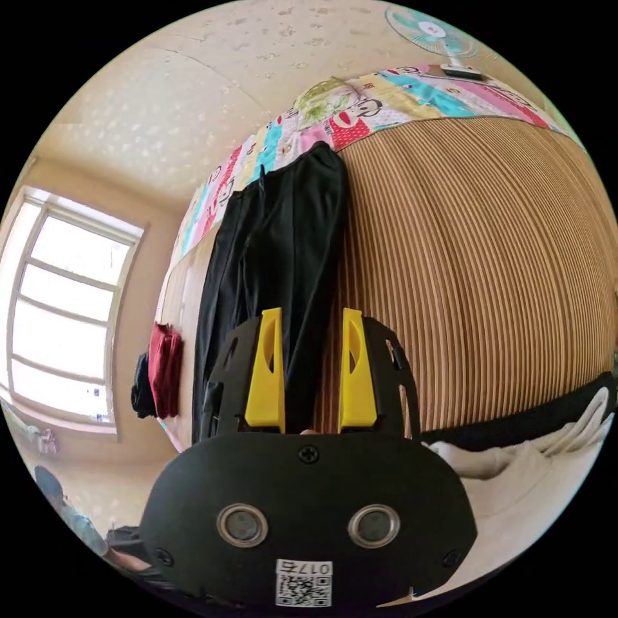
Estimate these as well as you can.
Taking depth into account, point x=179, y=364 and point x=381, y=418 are sixty-six centimetres apart.
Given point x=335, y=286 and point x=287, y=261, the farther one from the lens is point x=287, y=261.
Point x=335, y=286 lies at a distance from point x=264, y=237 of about eighteen centimetres.
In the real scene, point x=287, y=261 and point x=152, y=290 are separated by one hundred forty-seven centimetres, point to point.
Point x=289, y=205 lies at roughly thirty-one centimetres from the camera.
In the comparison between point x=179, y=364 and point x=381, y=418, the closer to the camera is point x=381, y=418.
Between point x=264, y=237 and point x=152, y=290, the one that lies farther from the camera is point x=152, y=290.
